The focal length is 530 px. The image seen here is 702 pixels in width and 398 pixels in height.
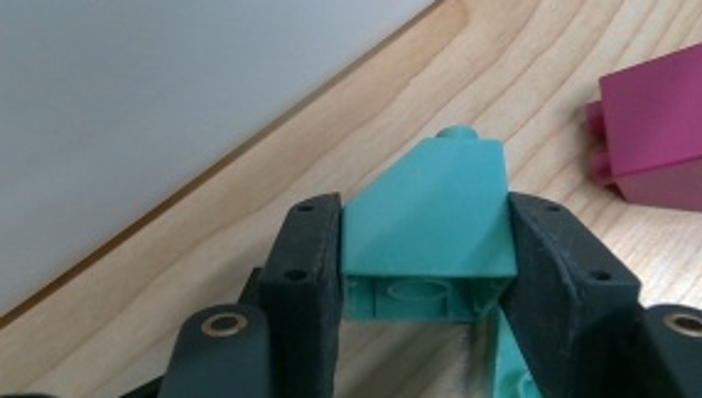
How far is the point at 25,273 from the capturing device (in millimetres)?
101

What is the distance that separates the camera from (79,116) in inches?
3.28

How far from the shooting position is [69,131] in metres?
0.08

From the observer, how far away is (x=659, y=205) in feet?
0.45

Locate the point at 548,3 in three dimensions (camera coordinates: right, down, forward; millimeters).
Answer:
(64, -63, 170)

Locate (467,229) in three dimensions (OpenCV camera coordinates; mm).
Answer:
(21, 5, 94)

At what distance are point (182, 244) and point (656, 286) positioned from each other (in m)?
0.12

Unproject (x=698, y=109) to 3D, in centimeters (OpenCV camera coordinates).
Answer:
(8.1, -2.1, 12.1)

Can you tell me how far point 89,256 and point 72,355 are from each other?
22 mm

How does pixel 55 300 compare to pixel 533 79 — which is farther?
pixel 533 79

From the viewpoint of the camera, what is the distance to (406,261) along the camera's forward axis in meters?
0.09

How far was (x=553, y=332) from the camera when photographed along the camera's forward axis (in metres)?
0.08

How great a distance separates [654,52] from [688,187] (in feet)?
0.18

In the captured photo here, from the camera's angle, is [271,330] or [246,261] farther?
[246,261]

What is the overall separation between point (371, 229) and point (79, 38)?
0.176 ft

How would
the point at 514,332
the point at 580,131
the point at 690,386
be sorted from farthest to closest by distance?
the point at 580,131, the point at 514,332, the point at 690,386

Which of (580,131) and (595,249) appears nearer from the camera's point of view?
(595,249)

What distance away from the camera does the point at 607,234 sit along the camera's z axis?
13.4cm

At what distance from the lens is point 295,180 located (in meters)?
0.14

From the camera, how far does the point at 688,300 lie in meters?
0.13

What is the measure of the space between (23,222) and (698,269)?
150mm

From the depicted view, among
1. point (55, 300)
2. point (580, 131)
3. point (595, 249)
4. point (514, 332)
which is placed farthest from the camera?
point (580, 131)

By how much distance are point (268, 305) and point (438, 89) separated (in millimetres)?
98
